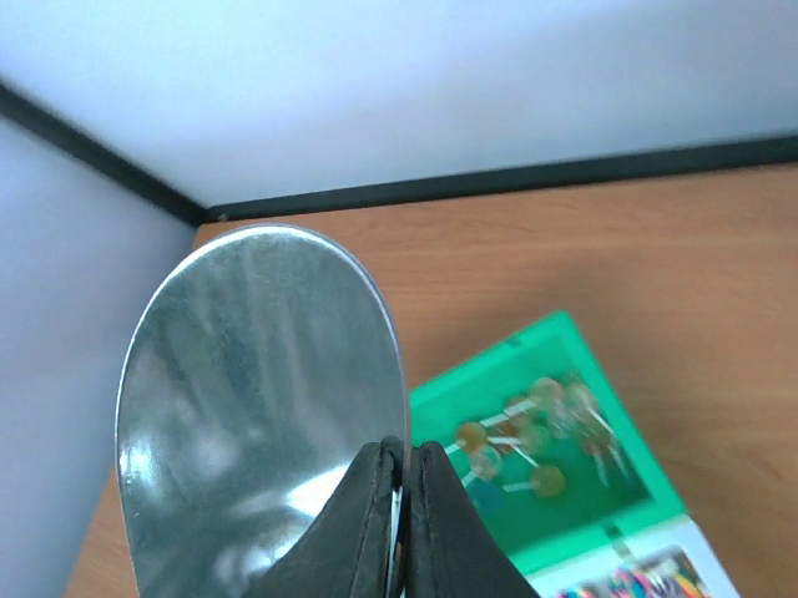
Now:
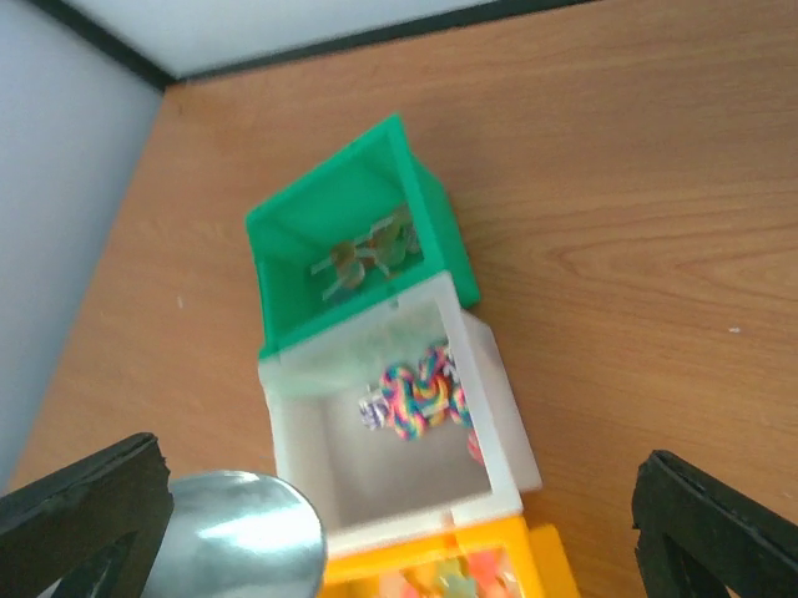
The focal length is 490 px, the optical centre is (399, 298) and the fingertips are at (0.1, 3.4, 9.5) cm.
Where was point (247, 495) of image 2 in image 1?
out of view
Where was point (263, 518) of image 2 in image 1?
out of view
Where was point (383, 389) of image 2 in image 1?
out of view
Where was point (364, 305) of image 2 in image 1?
[580, 550]
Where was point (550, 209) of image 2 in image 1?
[730, 398]
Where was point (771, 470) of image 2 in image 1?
out of view
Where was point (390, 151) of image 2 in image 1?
[567, 357]
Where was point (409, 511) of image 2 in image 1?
out of view
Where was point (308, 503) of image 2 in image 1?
out of view
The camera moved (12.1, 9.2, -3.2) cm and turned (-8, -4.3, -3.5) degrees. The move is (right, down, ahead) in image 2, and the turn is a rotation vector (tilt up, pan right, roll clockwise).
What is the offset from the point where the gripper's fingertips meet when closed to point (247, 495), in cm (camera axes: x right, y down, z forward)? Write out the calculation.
Same point in image 1: out of view, so can't triangulate
Depth ≈ 15.8 cm
Right of the camera = (x − centre x) × depth / focal length = (247 − 399) × 15.8 / 490 = -4.9 cm
Down from the camera = (y − centre y) × depth / focal length = (495 − 298) × 15.8 / 490 = 6.4 cm
Offset = (right, down, depth) − fingertips = (-4.9, 6.4, 15.8) − (0.1, 3.4, 9.5) = (-5.0, 3.0, 6.3) cm
Is that point where the fingertips would close? no
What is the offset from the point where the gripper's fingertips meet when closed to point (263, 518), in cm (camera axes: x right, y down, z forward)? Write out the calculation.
Same point in image 1: out of view, so can't triangulate
Depth ≈ 15.7 cm
Right of the camera = (x − centre x) × depth / focal length = (263 − 399) × 15.7 / 490 = -4.4 cm
Down from the camera = (y − centre y) × depth / focal length = (518 − 298) × 15.7 / 490 = 7.0 cm
Offset = (right, down, depth) − fingertips = (-4.4, 7.0, 15.7) − (0.1, 3.4, 9.5) = (-4.5, 3.6, 6.2) cm
Is that point where the fingertips would close? no
